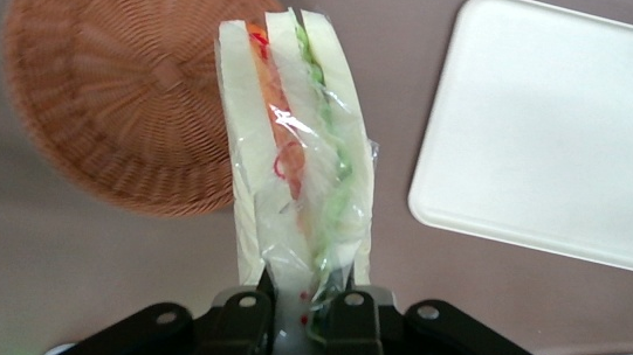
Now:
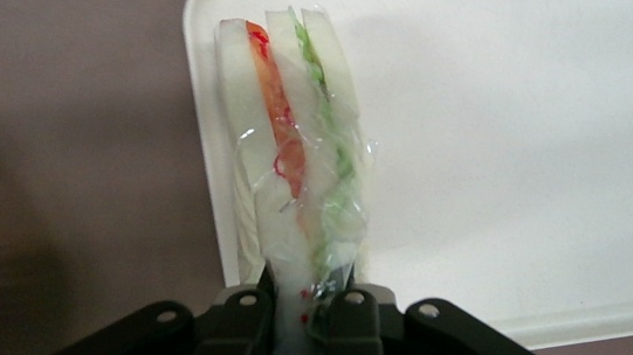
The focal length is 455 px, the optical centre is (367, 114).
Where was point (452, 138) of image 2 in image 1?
[568, 117]
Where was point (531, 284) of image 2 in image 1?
[580, 219]
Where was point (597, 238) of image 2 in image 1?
[628, 205]
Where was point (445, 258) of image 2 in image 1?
[538, 185]
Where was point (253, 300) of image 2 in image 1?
on the gripper
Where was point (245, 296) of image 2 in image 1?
on the gripper
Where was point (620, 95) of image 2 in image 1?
out of view
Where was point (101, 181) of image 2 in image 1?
[376, 78]
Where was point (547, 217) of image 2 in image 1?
[603, 182]
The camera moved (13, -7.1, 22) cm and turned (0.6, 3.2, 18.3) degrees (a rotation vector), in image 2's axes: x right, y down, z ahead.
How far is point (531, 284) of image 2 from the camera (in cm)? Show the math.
Match in image 1: (580, 219)
Lens distortion: small
With the camera's turn undone = (580, 219) rotated by (-0.6, -3.2, -18.3) degrees = (573, 155)
Disparity in y = 155 - 284 = -129 px
Pixels from centre = 155 - 114 = 41 px
Depth = (focal length × move down - pixels from centre × move ahead) / disparity = (455 × (-7.1) - 41 × 22) / (-129) = (-3230.5 - 902) / (-129) = -4132.5 / (-129) = 32.0 cm
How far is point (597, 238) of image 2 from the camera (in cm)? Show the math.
Match in image 1: (628, 205)
Lens distortion: small
With the camera's turn undone = (628, 205) rotated by (-0.6, -3.2, -18.3) degrees = (611, 127)
Disparity in y = 127 - 238 = -111 px
Pixels from centre = 127 - 114 = 13 px
Depth = (focal length × move down - pixels from centre × move ahead) / disparity = (455 × (-7.1) - 13 × 22) / (-111) = (-3230.5 - 286) / (-111) = -3516.5 / (-111) = 31.7 cm
